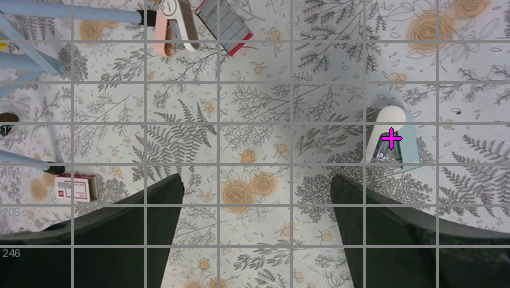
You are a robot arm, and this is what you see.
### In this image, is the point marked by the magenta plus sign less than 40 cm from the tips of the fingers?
Yep.

